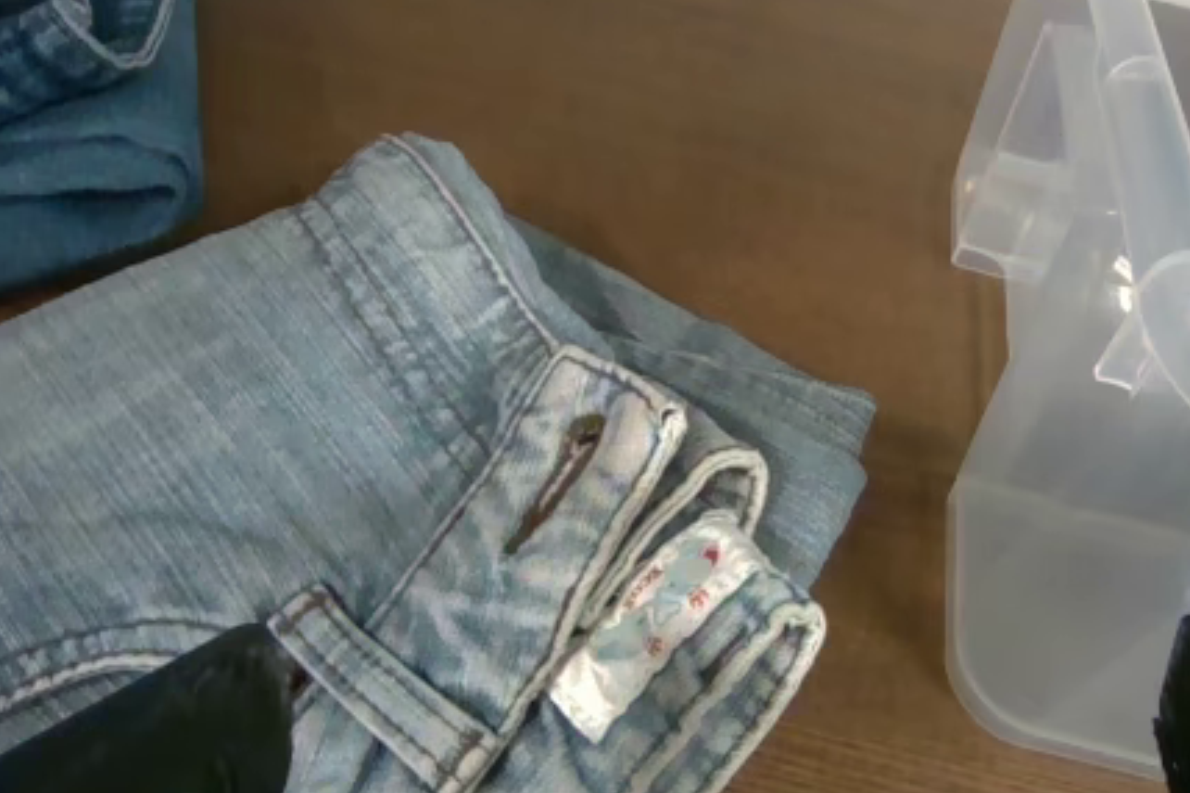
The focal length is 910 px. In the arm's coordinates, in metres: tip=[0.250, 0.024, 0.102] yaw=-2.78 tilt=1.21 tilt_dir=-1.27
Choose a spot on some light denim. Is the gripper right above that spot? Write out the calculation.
Light denim: pixel (246, 443)
Going straight down, the gripper lands: below the image
Offset right in the image: about -0.091 m
Offset up in the image: about 0.074 m
Image right, in the arm's axes = (cos(yaw), sin(yaw)) = (cos(-2.78), sin(-2.78)) = (-0.935, -0.354)
Image up, in the arm's axes = (-sin(yaw), cos(yaw)) = (0.354, -0.935)
Move = offset right * image right + offset up * image up = -0.091 * (-0.935, -0.354) + 0.074 * (0.354, -0.935) = (0.111, -0.037) m
New position = tip + move = (0.250, 0.024) + (0.111, -0.037) = (0.361, -0.013) m
Distance to move = sqrt(0.111^2 + (-0.037)^2) = 0.117 m
Lined up (within 0.02 m)? 0.117 >= 0.02, so no
